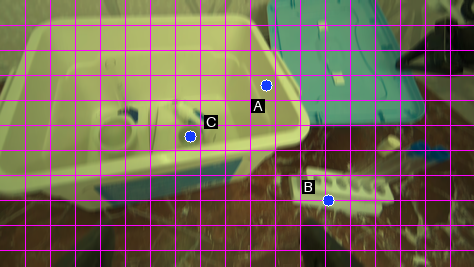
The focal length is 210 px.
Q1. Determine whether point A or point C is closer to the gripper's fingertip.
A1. Measured against point A and point C, the gripper tips sit closer to point A.

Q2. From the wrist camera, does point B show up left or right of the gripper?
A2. Measured against the claw, point B lies right.

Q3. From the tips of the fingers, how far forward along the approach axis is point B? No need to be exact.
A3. Point B lies ahead of the gripper tips, along the gripper axis, by 196 mm.

